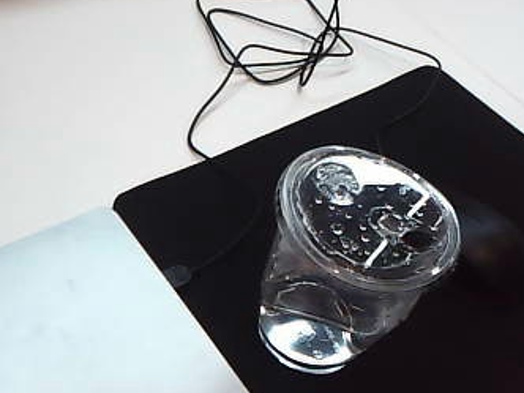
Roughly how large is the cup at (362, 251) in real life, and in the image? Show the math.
Actual size ~ 12.6 cm
Edges: (345, 363), (377, 155)
Size in the image = sqrt((377 - 345)**2 + (363 - 155)**2) = 210 px
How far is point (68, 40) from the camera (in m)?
0.616
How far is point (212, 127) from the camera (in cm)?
57.6
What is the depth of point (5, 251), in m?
0.437
